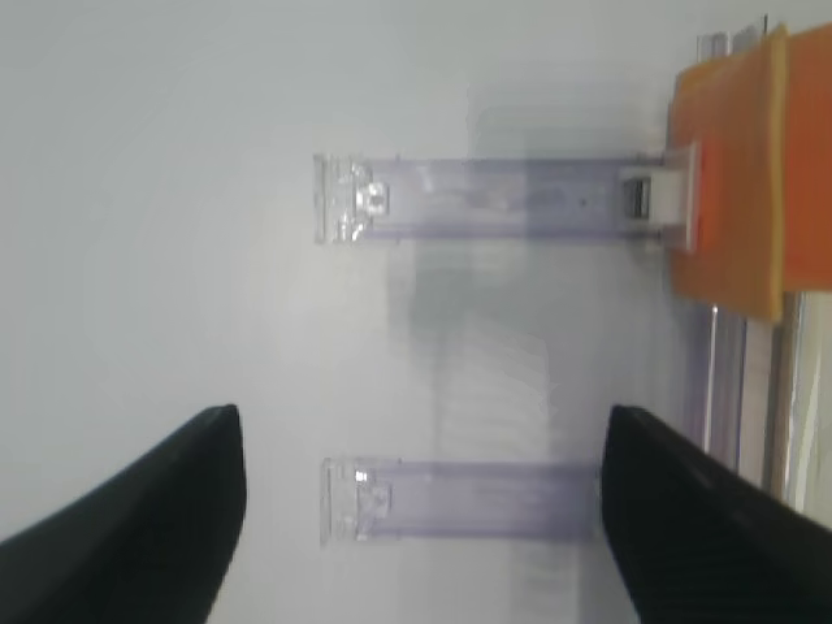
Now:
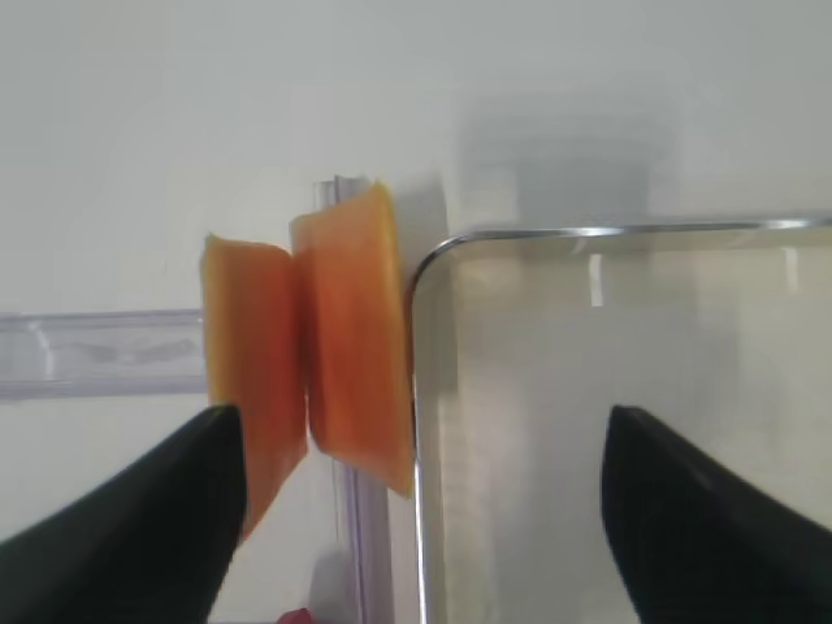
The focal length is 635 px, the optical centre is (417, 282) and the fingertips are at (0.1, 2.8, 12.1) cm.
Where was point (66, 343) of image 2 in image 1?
[446, 188]
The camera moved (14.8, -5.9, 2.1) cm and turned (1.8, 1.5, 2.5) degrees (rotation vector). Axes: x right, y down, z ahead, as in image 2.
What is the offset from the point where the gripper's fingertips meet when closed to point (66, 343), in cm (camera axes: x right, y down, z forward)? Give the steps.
Same point in image 1: (446, 188)
Lens distortion: small
Corrected for the turn = (446, 188) rotated by (-1.8, -1.5, -2.5) degrees = (426, 208)
Shift in x = 426 − 66 = 360 px
Pixels from centre = 426 − 417 = 9 px
Depth = (focal length × move right − pixels from centre × move ahead) / shift = (635 × 14.8 − 9 × 2.1) / 360 = (9398 − 18.9) / 360 = 9379.1 / 360 = 26.1 cm
Right of the camera ≈ -14.2 cm
Down from the camera ≈ 2.5 cm
From the fingertips = (right, down, depth) − fingertips = (-14.2, 2.5, 26.1) − (0.1, 2.8, 12.1) = (-14.3, -0.3, 14.0) cm
Between the fingers? no
